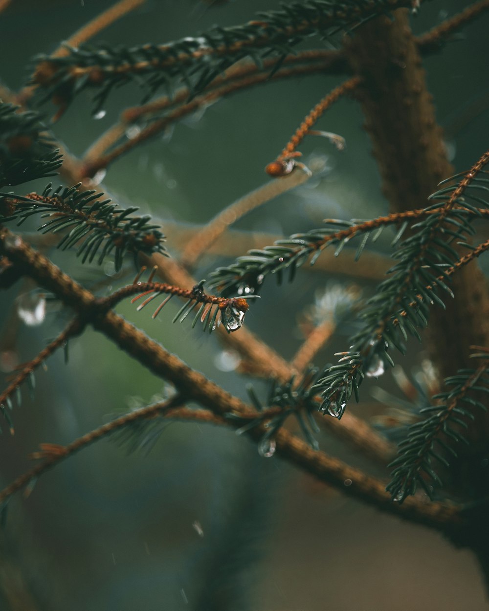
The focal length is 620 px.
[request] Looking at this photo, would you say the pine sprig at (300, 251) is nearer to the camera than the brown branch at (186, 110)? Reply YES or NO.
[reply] YES.
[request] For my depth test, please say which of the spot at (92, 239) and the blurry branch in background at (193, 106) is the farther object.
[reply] The blurry branch in background at (193, 106).
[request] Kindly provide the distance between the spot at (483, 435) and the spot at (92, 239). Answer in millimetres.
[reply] Approximately 161 mm.
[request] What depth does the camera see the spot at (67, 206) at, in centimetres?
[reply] Approximately 17.5 cm.
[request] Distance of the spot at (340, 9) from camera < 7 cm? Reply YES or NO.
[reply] NO.
